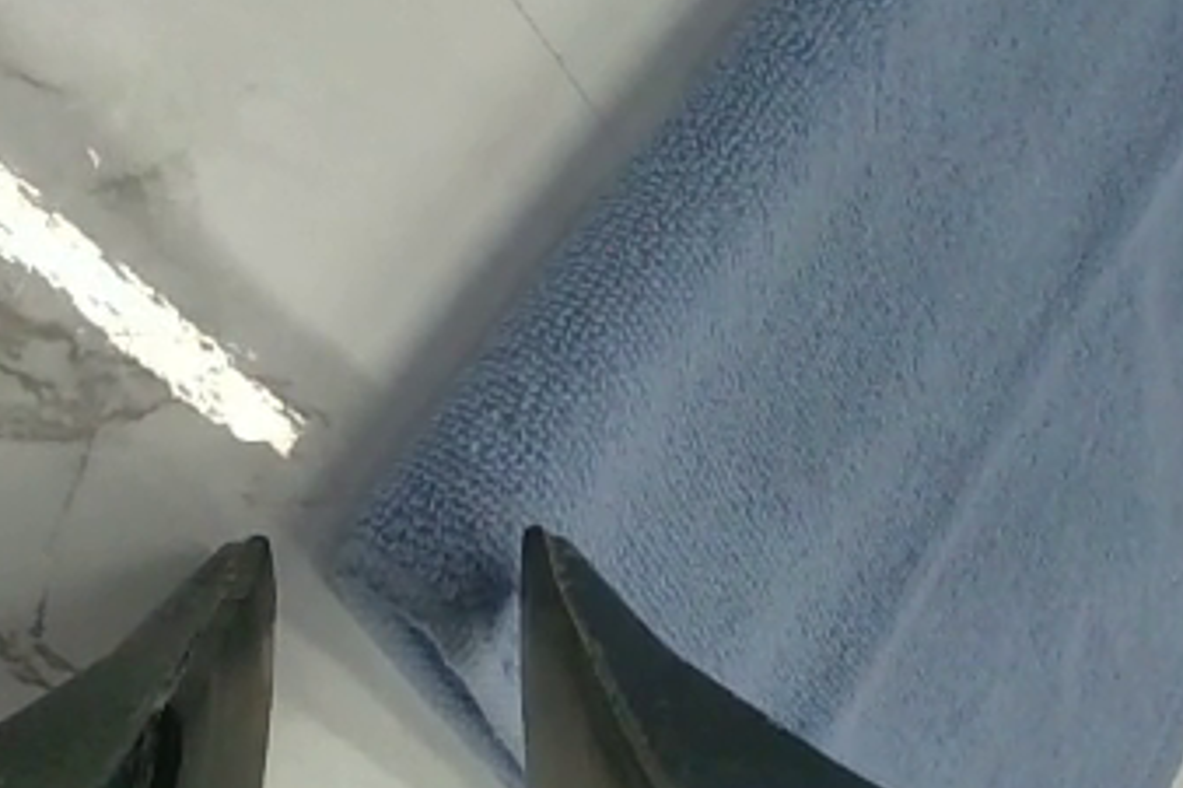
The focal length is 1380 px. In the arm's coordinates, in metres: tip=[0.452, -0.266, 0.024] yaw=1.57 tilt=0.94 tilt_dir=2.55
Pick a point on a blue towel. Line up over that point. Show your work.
Blue towel: at (936, 383)
Spot straight below the gripper: (346, 547)
Offset right in the image ~ 0.119 m
Offset up in the image ~ 0.008 m
Image right, in the arm's axes = (cos(yaw), sin(yaw)) = (cos(1.57), sin(1.57)) = (0.001, 1.000)
Image up, in the arm's axes = (-sin(yaw), cos(yaw)) = (-1.000, 0.001)
Move = offset right * image right + offset up * image up = 0.119 * (0.001, 1.000) + 0.008 * (-1.000, 0.001) = (-0.008, 0.119) m
Target = tip + move = (0.452, -0.266) + (-0.008, 0.119) = (0.444, -0.147) m
Distance to move = sqrt((-0.008)**2 + 0.119**2) = 0.119 m
Lined up before moving (within 0.02 m)? 0.119 >= 0.02, so no
